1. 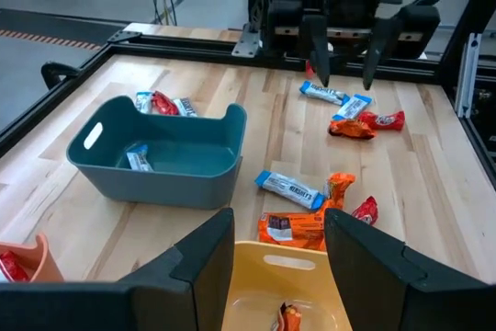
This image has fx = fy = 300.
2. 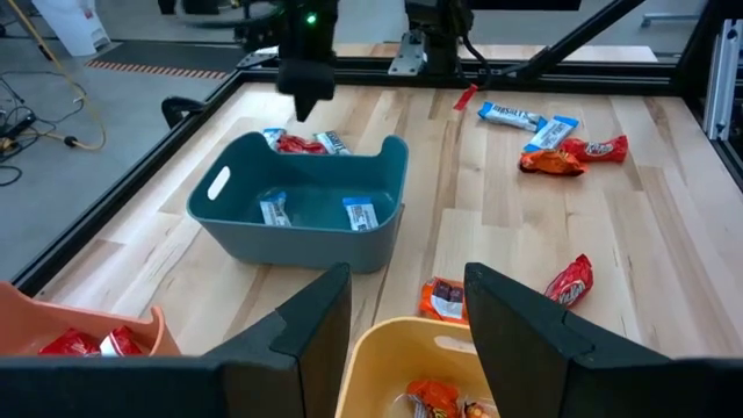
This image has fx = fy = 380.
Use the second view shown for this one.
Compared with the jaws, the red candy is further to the right in the image.
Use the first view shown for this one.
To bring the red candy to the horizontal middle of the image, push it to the left.
